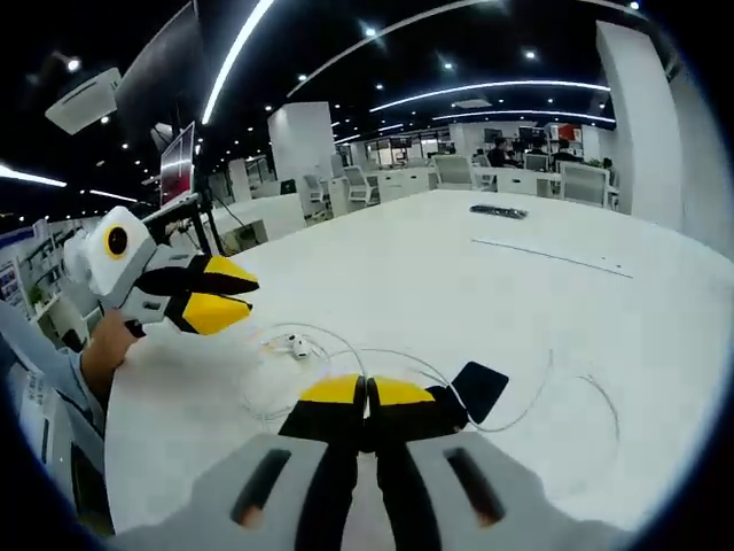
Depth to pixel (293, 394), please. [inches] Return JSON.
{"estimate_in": 6.5}
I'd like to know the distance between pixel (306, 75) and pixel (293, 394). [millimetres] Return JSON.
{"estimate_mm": 4806}
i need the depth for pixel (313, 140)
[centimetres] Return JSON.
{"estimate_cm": 437.1}
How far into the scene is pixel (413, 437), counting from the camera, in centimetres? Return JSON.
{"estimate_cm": 6.4}
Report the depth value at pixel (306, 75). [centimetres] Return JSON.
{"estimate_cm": 315.5}
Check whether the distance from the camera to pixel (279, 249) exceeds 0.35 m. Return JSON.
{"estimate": true}
